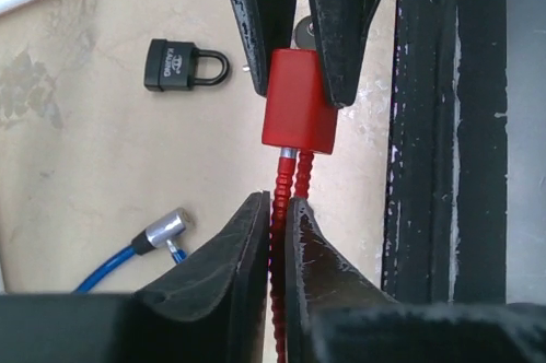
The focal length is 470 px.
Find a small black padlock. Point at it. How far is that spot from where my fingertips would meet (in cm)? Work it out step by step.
Where the fingertips would meet: at (278, 205), depth ≈ 14.8 cm
Small black padlock: at (172, 58), depth ≈ 50.4 cm
Forward = object depth - fingertip depth = 50.4 - 14.8 = 35.6 cm
Right of the fingertips ≈ -13.3 cm
Down from the fingertips ≈ -9.8 cm
Straight-line distance = sqrt(forward^2 + right^2 + down^2) = sqrt(35.6^2 + (-13.3)^2 + (-9.8)^2) = 39.2 cm
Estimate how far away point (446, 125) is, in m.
0.472
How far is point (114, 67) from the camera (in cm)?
53.9
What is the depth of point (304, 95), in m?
0.144
